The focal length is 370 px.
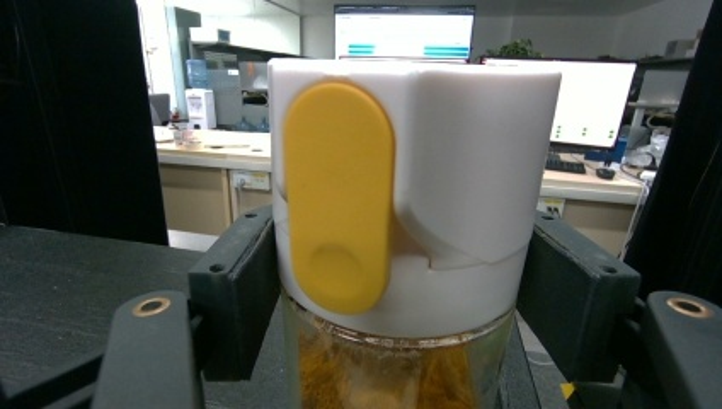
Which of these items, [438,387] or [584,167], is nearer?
[438,387]

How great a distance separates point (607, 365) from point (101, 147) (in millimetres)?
1480

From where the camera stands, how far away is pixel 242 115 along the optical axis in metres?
4.374

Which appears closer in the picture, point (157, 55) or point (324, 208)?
point (324, 208)

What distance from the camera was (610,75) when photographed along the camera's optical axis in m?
1.580

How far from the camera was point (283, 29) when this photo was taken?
5658 millimetres

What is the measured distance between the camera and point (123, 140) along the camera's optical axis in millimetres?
1274

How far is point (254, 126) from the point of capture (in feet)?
14.405

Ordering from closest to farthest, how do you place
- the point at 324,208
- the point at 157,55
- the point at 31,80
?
the point at 324,208, the point at 31,80, the point at 157,55

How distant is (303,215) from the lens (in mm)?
65

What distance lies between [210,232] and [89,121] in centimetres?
60.8

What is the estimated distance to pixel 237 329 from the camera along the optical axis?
0.071 m

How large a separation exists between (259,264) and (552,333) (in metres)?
0.065

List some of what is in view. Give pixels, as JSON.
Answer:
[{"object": "glass jar", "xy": [401, 222]}]

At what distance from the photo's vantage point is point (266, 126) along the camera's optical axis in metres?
4.372

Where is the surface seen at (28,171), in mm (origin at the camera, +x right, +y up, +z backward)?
(-1016, 102, -1126)

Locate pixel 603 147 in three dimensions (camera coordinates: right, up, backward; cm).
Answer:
(109.7, 25.8, -166.1)

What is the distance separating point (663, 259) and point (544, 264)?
1.373 meters
